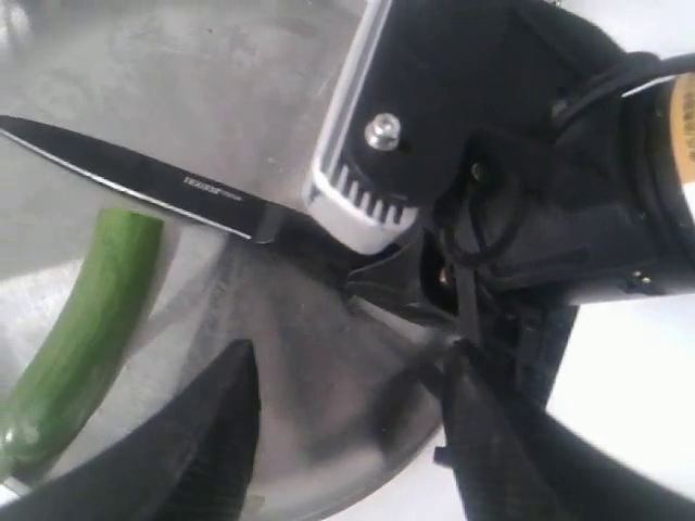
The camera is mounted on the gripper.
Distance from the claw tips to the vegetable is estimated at 12 cm.
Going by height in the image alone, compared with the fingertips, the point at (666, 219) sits higher.
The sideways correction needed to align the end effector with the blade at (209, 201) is 6 cm to the left.
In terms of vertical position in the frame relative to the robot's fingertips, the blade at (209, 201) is further up.
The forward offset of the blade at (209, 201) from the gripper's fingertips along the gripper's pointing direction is 12 cm.
